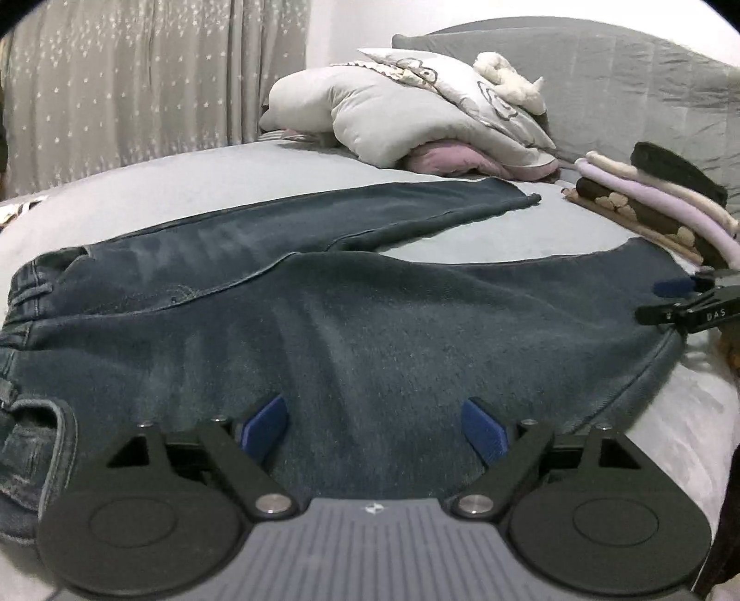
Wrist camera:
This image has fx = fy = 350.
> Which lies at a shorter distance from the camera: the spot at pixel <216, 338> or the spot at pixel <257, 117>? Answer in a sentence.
That would be the spot at pixel <216, 338>.
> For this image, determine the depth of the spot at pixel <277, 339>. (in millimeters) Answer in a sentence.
I'd say 195 millimeters.
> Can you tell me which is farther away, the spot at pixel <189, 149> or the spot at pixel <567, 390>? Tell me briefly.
the spot at pixel <189, 149>
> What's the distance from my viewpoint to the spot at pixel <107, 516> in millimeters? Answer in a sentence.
I'd estimate 41 millimeters.
